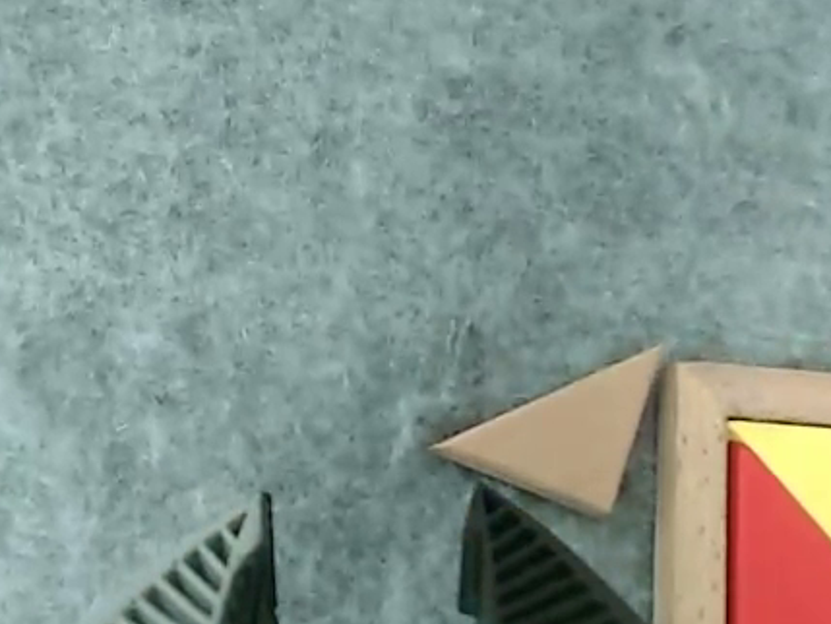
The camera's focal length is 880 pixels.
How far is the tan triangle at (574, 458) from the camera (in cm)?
15.3
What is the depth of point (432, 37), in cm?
16.9
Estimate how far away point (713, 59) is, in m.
0.175
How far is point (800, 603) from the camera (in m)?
0.154
